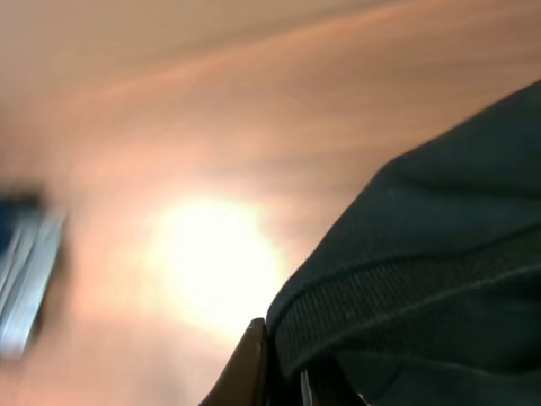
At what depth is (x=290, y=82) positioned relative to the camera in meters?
0.45

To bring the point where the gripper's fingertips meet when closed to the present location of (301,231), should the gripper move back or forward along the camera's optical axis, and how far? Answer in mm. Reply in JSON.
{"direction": "forward", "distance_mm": 300}

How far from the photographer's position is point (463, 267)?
31.7 cm

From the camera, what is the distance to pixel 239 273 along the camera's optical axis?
41.7cm

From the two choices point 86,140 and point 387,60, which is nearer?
point 387,60

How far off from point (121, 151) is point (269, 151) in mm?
258

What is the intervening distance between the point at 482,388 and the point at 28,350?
59.0 cm

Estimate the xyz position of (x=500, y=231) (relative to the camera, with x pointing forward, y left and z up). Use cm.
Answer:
(31.1, -20.4, -2.5)

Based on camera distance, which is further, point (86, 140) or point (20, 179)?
point (20, 179)

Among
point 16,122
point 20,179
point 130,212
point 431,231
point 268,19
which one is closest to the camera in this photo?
point 431,231

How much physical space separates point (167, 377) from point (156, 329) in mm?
56

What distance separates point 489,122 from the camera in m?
0.33

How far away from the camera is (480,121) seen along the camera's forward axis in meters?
0.34

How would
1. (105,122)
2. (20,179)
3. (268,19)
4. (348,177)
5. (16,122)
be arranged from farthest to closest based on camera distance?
(16,122) → (20,179) → (105,122) → (268,19) → (348,177)

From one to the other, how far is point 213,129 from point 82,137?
0.879 feet

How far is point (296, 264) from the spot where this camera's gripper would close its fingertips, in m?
0.29

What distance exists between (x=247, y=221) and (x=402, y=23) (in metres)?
0.28

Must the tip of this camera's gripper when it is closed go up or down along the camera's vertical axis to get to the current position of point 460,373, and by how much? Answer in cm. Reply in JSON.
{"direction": "down", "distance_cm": 11.5}

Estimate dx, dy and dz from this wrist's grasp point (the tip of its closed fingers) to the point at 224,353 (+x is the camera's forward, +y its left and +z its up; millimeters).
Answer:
(305, 54, -129)

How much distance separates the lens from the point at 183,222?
47.3 centimetres

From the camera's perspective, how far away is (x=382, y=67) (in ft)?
1.30

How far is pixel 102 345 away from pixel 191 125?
31.3 cm

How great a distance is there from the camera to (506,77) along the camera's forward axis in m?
0.34

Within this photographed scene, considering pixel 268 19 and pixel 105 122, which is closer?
pixel 268 19

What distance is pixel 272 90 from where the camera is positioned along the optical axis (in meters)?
0.46

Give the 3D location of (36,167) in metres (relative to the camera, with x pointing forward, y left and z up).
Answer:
(0.657, 0.409, 0.062)

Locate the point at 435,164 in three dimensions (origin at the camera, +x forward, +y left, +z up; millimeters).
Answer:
(349, -162, 38)
